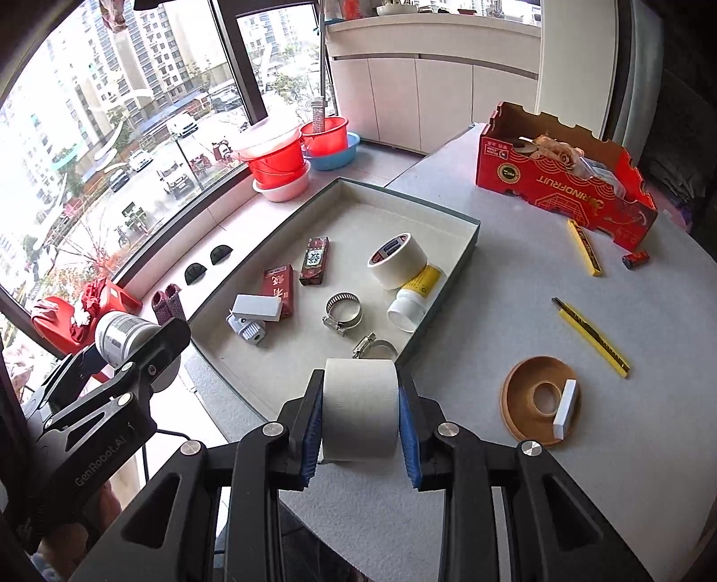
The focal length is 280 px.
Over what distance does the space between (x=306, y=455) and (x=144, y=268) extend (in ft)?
5.07

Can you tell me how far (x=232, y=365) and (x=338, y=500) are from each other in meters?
0.17

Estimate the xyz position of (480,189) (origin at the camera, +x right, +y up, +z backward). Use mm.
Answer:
(181, 179, -368)

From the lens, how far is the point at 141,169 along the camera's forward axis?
971 millimetres

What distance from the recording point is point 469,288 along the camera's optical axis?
0.28 metres

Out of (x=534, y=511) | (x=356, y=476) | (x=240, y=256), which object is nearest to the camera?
(x=534, y=511)

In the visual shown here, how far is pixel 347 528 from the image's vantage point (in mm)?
171

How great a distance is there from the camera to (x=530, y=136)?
0.41 meters

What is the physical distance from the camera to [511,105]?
388 millimetres

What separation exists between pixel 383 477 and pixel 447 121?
4.583 ft

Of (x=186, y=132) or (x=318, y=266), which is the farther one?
(x=186, y=132)

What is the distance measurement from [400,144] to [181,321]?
157.7 centimetres

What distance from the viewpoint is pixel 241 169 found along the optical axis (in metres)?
1.32

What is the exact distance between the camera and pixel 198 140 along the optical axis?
3.622 ft

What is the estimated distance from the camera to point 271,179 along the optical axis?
48.49 inches

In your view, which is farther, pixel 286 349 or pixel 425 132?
pixel 425 132

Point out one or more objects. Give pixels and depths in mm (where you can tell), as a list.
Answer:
- yellow bar [585, 246]: 274 mm
- brown round dish [540, 401]: 198 mm
- red lighter [637, 258]
- small yellow-labelled bottle [415, 293]: 237 mm
- red cardboard box [565, 179]: 270 mm
- white block [258, 307]: 262 mm

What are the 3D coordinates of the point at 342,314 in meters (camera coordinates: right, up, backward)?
(-0.020, -0.008, -0.275)
